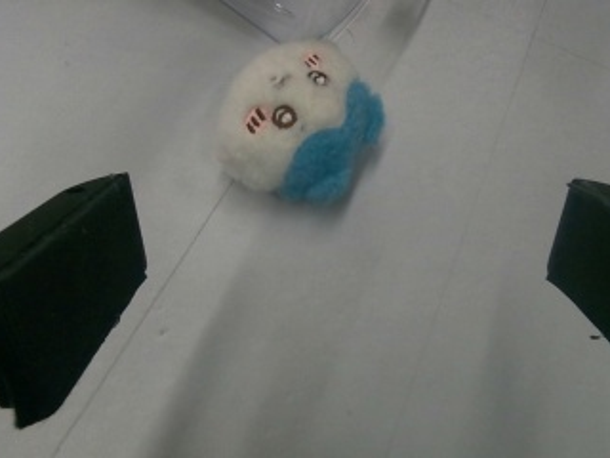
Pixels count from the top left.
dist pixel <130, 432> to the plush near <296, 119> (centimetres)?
roughly 11.2 centimetres
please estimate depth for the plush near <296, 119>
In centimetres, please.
roughly 13.8 centimetres
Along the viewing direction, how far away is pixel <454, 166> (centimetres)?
roughly 17.4 centimetres
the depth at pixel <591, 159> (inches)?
roughly 7.1 inches
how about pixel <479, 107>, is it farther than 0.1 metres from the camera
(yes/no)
yes
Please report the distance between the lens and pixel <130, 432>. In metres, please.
roughly 0.128 metres
